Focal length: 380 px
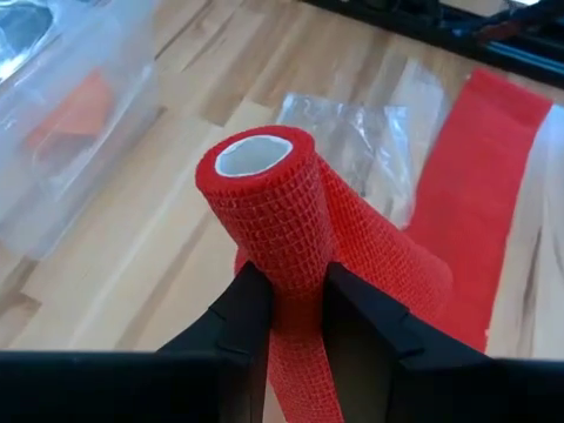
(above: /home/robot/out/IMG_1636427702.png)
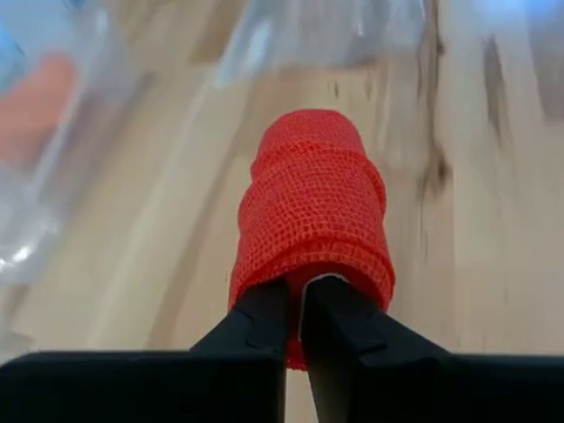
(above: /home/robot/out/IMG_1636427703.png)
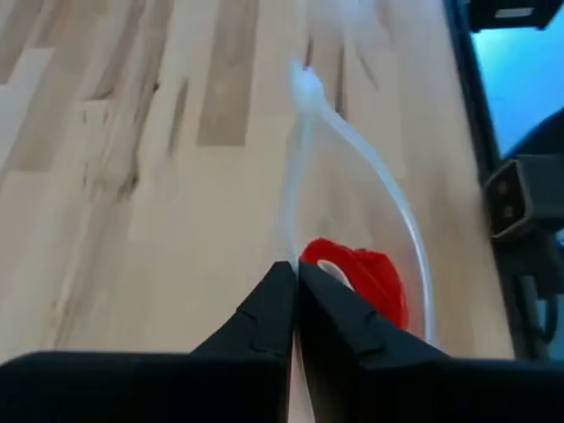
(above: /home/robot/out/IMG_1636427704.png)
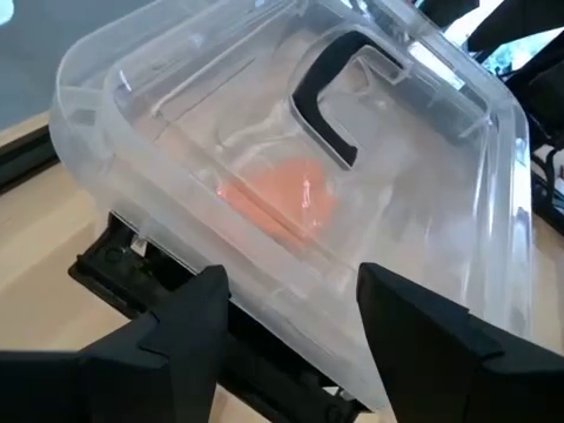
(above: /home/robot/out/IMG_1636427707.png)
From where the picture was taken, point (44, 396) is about 3 centimetres away.
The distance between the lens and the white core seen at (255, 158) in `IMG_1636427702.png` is 9 centimetres.
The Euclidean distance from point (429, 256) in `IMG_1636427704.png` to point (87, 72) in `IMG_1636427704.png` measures 37 centimetres.
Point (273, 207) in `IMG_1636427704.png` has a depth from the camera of 30 centimetres.
